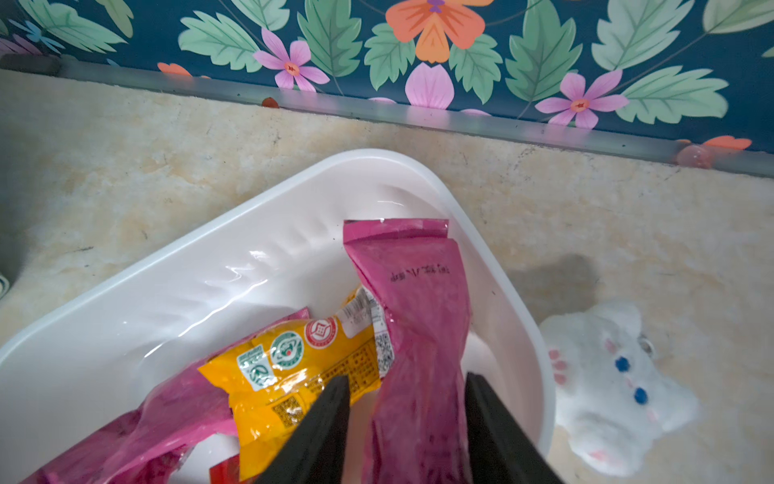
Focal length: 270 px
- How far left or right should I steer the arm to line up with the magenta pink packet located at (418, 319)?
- Right by 0.008 m.
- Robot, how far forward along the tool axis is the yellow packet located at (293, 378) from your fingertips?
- Around 0.021 m.
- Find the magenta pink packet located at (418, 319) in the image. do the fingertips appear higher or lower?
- Lower.
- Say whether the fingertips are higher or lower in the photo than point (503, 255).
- Lower.
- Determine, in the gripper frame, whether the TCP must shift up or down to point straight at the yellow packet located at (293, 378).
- Down.
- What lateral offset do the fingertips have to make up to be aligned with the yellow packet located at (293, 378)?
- Left by 0.047 m.
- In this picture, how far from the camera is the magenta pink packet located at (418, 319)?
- Around 0.100 m.
